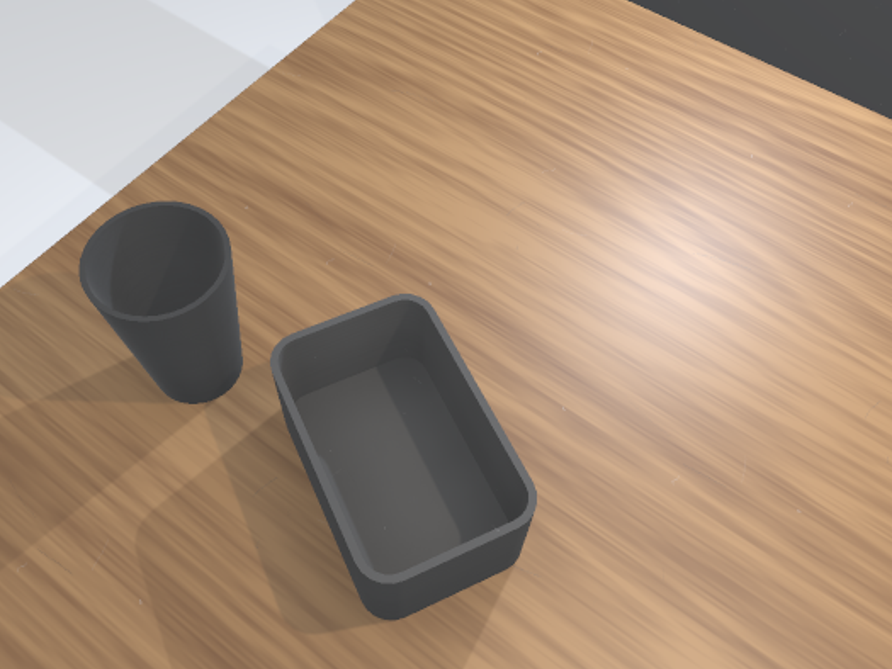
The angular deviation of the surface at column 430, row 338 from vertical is 0°.
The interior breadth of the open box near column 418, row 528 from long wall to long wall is 84 millimetres.
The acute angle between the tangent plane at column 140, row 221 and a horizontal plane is 84°.
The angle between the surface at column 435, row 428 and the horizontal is 0°.
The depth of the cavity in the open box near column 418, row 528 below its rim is 61 millimetres.
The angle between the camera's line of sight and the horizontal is 58°.
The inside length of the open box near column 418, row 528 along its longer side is 135 millimetres.
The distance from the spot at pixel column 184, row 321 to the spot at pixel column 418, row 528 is 164 millimetres.
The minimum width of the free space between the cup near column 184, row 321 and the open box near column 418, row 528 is 29 millimetres.
